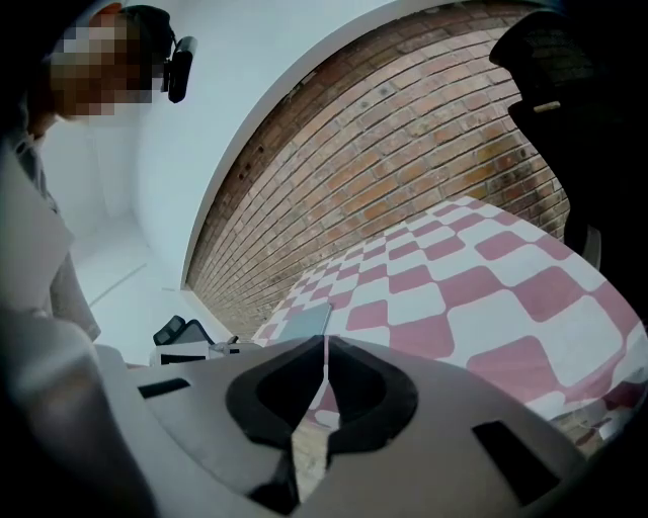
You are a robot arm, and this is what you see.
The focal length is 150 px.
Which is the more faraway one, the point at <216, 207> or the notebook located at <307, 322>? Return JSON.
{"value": "point at <216, 207>"}
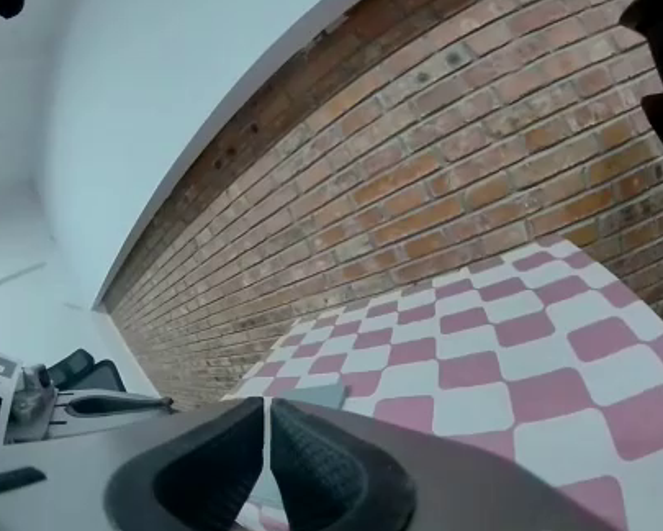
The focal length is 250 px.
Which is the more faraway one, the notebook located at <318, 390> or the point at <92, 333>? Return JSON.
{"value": "point at <92, 333>"}
